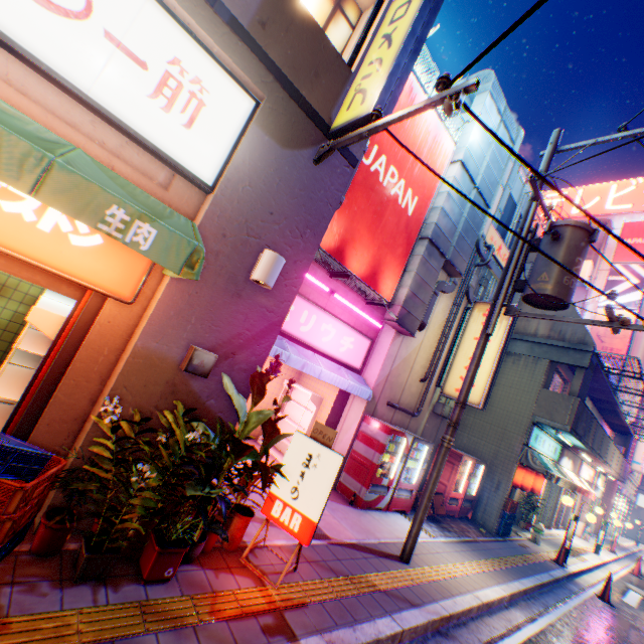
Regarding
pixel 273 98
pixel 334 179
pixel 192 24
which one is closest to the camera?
pixel 192 24

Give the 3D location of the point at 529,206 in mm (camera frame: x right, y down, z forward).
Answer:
(4679, -2594, 7250)

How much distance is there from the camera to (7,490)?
8.54ft

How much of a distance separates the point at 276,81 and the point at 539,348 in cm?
1299

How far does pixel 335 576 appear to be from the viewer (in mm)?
4680

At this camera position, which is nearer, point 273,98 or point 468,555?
point 273,98

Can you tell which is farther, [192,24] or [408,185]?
[408,185]

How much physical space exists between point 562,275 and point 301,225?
5.01 metres

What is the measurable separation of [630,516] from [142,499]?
59239mm

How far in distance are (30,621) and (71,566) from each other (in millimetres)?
616

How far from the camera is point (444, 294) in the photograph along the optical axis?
10.3 meters

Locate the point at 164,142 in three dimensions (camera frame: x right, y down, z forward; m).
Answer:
(-1.71, -1.95, 3.49)

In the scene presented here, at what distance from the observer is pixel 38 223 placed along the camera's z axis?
3.06 meters

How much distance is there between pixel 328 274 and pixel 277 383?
3.92 meters

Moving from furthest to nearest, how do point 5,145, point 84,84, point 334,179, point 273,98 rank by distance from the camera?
point 334,179 > point 273,98 > point 84,84 > point 5,145

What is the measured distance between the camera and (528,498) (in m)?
15.0

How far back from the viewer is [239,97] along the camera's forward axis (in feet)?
12.8

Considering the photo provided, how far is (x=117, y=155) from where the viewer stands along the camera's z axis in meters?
3.60

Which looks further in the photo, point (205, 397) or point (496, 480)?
point (496, 480)

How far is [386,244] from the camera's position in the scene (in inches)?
315

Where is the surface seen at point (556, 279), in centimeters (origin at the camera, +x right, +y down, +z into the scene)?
(438, -80, 600)

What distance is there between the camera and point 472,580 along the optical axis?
661cm

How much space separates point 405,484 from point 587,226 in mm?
7342
